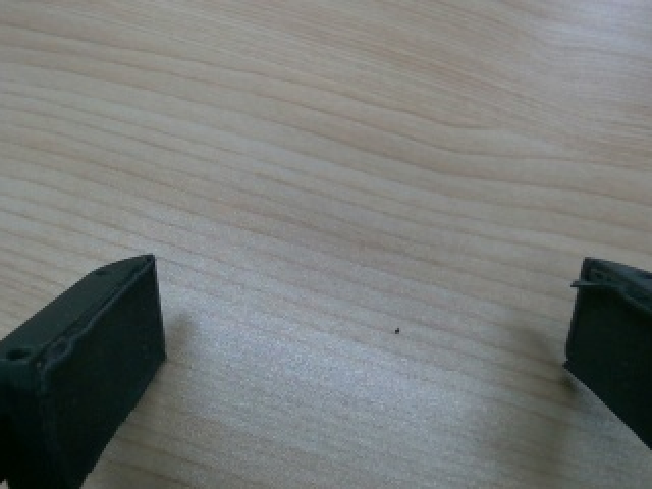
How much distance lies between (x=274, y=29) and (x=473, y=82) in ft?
0.225

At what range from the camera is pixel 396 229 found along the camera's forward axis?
115 mm

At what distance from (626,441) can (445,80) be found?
0.109m

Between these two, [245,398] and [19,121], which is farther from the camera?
[19,121]

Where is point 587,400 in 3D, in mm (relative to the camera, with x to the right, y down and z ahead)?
(57, 34, 97)

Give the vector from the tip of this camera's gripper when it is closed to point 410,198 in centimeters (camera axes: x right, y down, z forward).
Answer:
(1.4, -1.9, 0.7)

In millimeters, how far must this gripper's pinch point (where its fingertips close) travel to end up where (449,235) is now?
25

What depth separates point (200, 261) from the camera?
10.8 centimetres

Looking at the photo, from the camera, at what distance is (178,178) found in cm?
11.9

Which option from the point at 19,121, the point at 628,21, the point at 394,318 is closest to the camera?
the point at 394,318

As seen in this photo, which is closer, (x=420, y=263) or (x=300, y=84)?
(x=420, y=263)

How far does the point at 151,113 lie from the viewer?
12.9 centimetres

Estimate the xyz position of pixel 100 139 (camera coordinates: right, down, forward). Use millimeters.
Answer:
(-63, -30, 124)

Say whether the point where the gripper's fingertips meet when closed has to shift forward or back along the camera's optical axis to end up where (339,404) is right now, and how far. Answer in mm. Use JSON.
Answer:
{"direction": "back", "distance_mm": 19}

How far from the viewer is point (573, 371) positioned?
9.6cm

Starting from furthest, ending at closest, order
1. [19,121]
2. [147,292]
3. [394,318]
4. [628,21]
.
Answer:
[628,21], [19,121], [394,318], [147,292]

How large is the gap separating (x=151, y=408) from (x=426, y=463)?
5.8 centimetres

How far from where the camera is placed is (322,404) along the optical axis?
94mm

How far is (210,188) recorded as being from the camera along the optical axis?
0.118m

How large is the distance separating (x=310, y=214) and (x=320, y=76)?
5.2 cm

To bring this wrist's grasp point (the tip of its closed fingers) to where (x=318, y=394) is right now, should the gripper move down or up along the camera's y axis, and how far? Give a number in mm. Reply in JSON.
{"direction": "down", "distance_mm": 26}

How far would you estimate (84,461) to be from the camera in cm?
6.2

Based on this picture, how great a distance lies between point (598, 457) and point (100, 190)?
132mm

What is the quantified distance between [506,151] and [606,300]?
0.065m

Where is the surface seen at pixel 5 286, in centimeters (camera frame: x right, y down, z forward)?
(-7.5, 1.0, 10.2)

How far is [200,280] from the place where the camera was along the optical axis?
10.5cm

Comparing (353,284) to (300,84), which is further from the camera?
(300,84)
